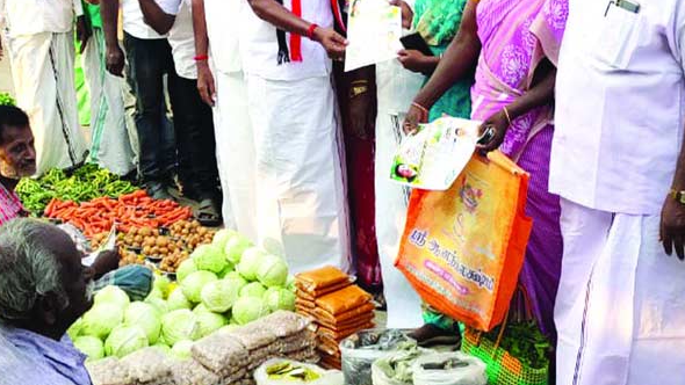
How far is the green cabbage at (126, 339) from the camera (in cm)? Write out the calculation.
Edge pixels: (104, 351), (147, 333)
True span ≈ 20.5 cm
Span in the image = sqrt((147 - 104)^2 + (351 - 333)^2) = 47 px
Focal length ≈ 930 px
Depth = focal length * true span / span in the image = 930 * 20.5 / 47 = 405.6 cm
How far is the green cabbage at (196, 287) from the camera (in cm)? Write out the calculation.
Edge pixels: (210, 272), (188, 299)
True span ≈ 17.8 cm
Span in the image = sqrt((210 - 188)^2 + (299 - 272)^2) = 35 px
Depth = focal length * true span / span in the image = 930 * 17.8 / 35 = 473.0 cm
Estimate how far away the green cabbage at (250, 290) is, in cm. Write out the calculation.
Edge pixels: (240, 290), (265, 291)
True span ≈ 12.5 cm
Span in the image = sqrt((265 - 240)^2 + (291 - 290)^2) = 25 px
Depth = focal length * true span / span in the image = 930 * 12.5 / 25 = 465.0 cm
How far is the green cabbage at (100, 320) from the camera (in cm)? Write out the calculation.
Edge pixels: (82, 319), (122, 319)
True span ≈ 18.3 cm
Span in the image = 122 - 82 = 40 px
Depth = focal length * true span / span in the image = 930 * 18.3 / 40 = 425.5 cm
